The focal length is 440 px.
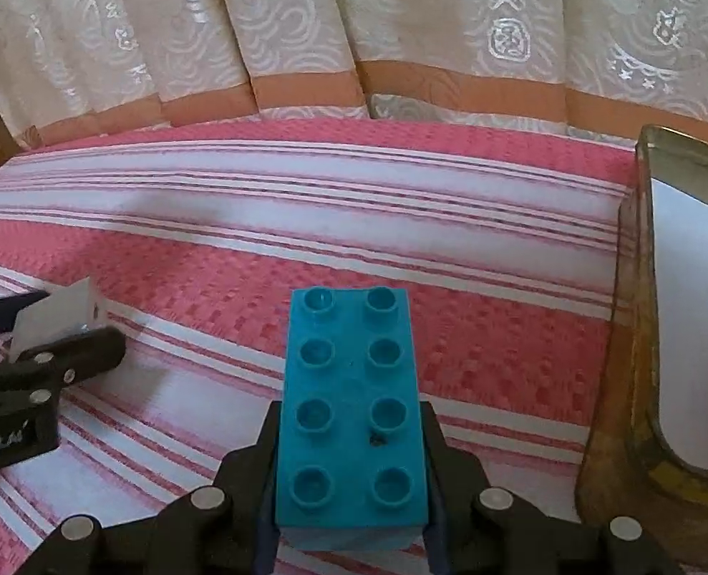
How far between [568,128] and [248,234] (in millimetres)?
241

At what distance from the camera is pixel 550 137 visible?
0.927 feet

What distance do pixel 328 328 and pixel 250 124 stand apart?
0.948ft

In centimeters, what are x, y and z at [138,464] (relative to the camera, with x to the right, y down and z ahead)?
(-7.9, 6.5, 13.9)

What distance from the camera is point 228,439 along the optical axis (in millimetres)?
145

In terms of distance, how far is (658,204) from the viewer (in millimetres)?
198

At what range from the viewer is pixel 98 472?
0.446 ft

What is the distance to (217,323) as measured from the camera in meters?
0.186

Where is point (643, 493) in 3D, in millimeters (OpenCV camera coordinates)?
(70, 49, 80)

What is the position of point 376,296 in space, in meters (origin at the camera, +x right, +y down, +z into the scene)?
(0.006, 0.002, 0.114)

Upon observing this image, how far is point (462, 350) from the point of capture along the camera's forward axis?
0.163 metres

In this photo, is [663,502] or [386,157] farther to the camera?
[386,157]

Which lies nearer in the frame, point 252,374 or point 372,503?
point 372,503

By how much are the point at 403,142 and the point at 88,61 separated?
32.1 centimetres

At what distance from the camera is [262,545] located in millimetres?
71

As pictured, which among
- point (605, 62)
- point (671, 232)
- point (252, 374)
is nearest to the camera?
point (252, 374)

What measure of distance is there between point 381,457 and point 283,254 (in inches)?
5.71

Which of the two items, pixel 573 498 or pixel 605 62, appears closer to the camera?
pixel 573 498

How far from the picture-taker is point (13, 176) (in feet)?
1.248

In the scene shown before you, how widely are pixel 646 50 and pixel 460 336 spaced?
248mm

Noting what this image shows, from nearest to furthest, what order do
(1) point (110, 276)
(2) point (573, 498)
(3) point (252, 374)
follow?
1. (2) point (573, 498)
2. (3) point (252, 374)
3. (1) point (110, 276)

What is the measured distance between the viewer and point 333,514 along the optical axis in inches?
3.13

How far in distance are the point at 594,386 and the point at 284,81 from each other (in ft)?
0.972
